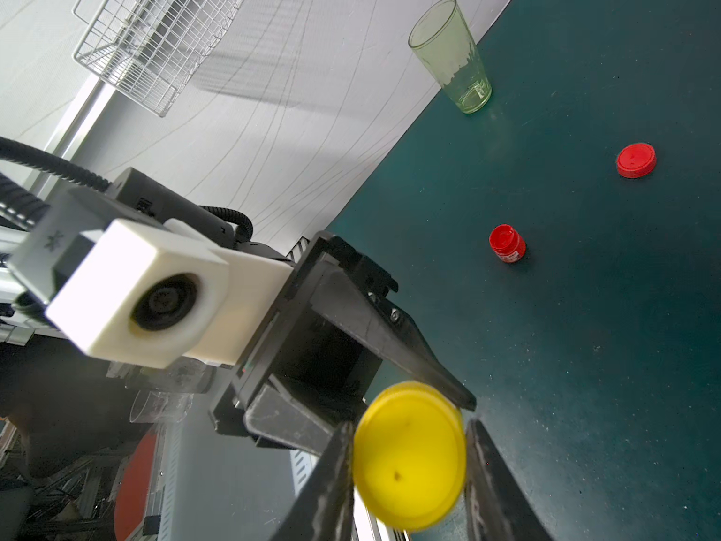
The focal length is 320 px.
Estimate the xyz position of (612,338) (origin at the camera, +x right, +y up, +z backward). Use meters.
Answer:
(0.226, -0.057, -0.257)

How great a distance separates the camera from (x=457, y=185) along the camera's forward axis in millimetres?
468

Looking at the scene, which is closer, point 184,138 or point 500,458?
point 500,458

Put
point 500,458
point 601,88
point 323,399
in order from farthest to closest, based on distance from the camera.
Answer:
point 601,88 → point 323,399 → point 500,458

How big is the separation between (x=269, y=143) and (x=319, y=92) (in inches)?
4.92

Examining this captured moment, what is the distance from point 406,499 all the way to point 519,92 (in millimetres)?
538

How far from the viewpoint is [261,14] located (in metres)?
0.493

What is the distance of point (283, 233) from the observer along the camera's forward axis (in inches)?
28.07

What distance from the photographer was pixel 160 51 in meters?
0.469

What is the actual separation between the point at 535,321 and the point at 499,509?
0.293 m

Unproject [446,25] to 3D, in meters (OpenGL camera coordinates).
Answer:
(0.116, 0.306, -0.402)

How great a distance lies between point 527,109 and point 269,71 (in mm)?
416

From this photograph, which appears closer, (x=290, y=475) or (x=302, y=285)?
(x=302, y=285)

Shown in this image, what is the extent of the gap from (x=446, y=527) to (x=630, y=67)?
52.5 centimetres

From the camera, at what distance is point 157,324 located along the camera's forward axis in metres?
0.101

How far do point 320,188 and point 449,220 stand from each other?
320mm

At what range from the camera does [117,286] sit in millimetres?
90

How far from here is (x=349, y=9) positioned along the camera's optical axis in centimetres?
51.0

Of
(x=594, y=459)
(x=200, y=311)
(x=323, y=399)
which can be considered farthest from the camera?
(x=594, y=459)

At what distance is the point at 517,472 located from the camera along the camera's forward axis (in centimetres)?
27.2

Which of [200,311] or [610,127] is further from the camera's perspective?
[610,127]

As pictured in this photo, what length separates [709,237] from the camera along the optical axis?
231 millimetres

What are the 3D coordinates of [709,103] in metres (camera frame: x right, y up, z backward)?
(0.349, 0.156, -0.266)
